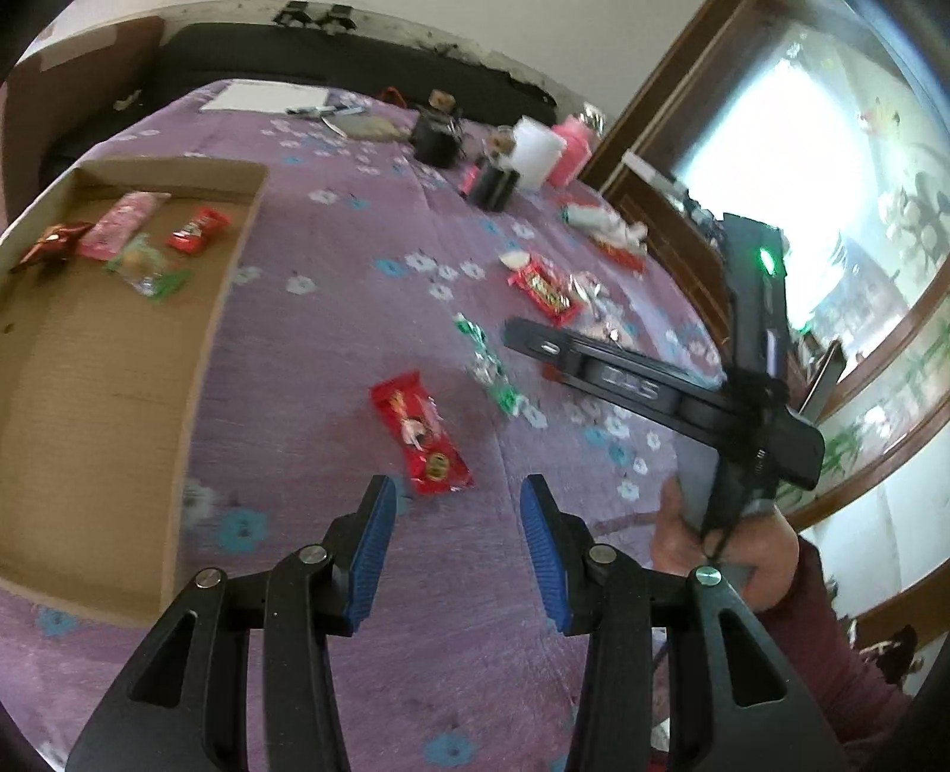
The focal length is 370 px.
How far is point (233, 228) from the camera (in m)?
0.211
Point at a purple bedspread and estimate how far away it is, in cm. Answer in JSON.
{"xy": [364, 253], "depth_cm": 25.8}
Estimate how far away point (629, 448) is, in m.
0.264
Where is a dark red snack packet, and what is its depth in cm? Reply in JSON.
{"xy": [404, 403], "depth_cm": 18.5}
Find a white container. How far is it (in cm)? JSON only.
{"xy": [539, 148], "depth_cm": 44.5}
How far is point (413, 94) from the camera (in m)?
1.089
